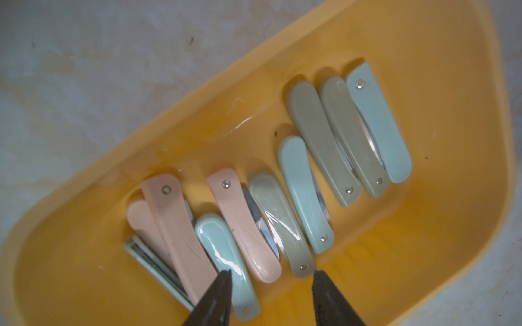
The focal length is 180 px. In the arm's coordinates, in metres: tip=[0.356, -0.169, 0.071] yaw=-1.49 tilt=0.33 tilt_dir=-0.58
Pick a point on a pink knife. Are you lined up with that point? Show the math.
Pink knife: at (248, 234)
Where the gripper would land: (253, 228)
Gap right in the image ≈ -0.003 m
Gap up in the image ≈ -0.004 m
Image right, in the arm's axes = (cos(yaw), sin(yaw)) = (cos(-1.49), sin(-1.49)) = (0.081, -0.997)
Image up, in the arm's axes = (-sin(yaw), cos(yaw)) = (0.997, 0.081)
Move = gap right × image right + gap up × image up = -0.003 × (0.081, -0.997) + (-0.004) × (0.997, 0.081) = (-0.004, 0.003) m
Target = tip + move = (0.356, -0.169) + (-0.004, 0.003) = (0.352, -0.166) m
Distance to move = √((-0.004)² + 0.003²) = 0.005 m
Lined up (within 0.02 m)? 0.005 < 0.02, so yes
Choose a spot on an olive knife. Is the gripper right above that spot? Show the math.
Olive knife: at (285, 225)
Where the gripper would land: (253, 228)
Gap right in the image ≈ 0.024 m
Gap up in the image ≈ 0.001 m
Image right, in the arm's axes = (cos(yaw), sin(yaw)) = (cos(-1.49), sin(-1.49)) = (0.081, -0.997)
Image up, in the arm's axes = (-sin(yaw), cos(yaw)) = (0.997, 0.081)
Move = gap right × image right + gap up × image up = 0.024 × (0.081, -0.997) + 0.001 × (0.997, 0.081) = (0.003, -0.024) m
Target = tip + move = (0.356, -0.169) + (0.003, -0.024) = (0.359, -0.193) m
Distance to move = √(0.003² + (-0.024)²) = 0.024 m
Lined up (within 0.02 m)? 0.024 ≥ 0.02, so no
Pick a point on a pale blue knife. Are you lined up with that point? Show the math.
Pale blue knife: at (226, 260)
Where the gripper would land: (253, 228)
Gap right in the image ≈ -0.021 m
Gap up in the image ≈ -0.020 m
Image right, in the arm's axes = (cos(yaw), sin(yaw)) = (cos(-1.49), sin(-1.49)) = (0.081, -0.997)
Image up, in the arm's axes = (-sin(yaw), cos(yaw)) = (0.997, 0.081)
Move = gap right × image right + gap up × image up = -0.021 × (0.081, -0.997) + (-0.020) × (0.997, 0.081) = (-0.022, 0.019) m
Target = tip + move = (0.356, -0.169) + (-0.022, 0.019) = (0.334, -0.150) m
Distance to move = √((-0.022)² + 0.019²) = 0.029 m
Lined up (within 0.02 m)? 0.029 ≥ 0.02, so no
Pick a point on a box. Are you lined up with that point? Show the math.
Box: at (423, 56)
Where the gripper would land: (253, 228)
Gap right in the image ≈ 0.095 m
Gap up in the image ≈ 0.107 m
Image right, in the arm's axes = (cos(yaw), sin(yaw)) = (cos(-1.49), sin(-1.49)) = (0.081, -0.997)
Image up, in the arm's axes = (-sin(yaw), cos(yaw)) = (0.997, 0.081)
Move = gap right × image right + gap up × image up = 0.095 × (0.081, -0.997) + 0.107 × (0.997, 0.081) = (0.114, -0.086) m
Target = tip + move = (0.356, -0.169) + (0.114, -0.086) = (0.470, -0.255) m
Distance to move = √(0.114² + (-0.086)²) = 0.143 m
Lined up (within 0.02 m)? 0.143 ≥ 0.02, so no
